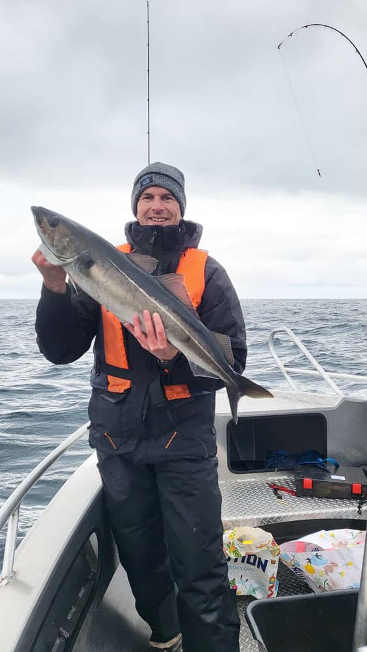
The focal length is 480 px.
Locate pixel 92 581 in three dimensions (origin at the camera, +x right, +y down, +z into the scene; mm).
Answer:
(-567, 1598, 2984)

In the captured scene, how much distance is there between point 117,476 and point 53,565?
534mm

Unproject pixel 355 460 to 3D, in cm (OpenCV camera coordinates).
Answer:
(171, 134, 473)

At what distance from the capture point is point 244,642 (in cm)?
319

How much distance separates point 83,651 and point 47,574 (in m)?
0.70

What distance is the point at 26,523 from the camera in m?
5.62

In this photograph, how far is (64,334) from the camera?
2.69 m

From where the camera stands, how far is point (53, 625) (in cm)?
234

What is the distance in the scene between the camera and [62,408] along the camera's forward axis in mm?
10977

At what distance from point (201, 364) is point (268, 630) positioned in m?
1.33

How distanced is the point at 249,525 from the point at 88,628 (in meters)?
1.59

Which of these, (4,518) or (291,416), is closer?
(4,518)

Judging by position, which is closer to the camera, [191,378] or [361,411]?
[191,378]

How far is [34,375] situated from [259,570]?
1309 centimetres

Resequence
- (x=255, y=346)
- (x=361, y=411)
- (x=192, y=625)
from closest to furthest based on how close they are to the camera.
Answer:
(x=192, y=625) → (x=361, y=411) → (x=255, y=346)

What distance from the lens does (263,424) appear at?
5.16 metres

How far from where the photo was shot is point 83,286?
2.34 meters

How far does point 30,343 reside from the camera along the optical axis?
83.3 ft

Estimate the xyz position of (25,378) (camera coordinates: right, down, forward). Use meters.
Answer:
(-4.97, 1.65, 14.95)

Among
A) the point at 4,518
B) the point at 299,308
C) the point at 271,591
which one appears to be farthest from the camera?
the point at 299,308

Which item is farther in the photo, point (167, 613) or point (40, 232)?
point (167, 613)

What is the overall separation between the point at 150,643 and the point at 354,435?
270 centimetres

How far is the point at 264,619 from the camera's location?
2271 mm
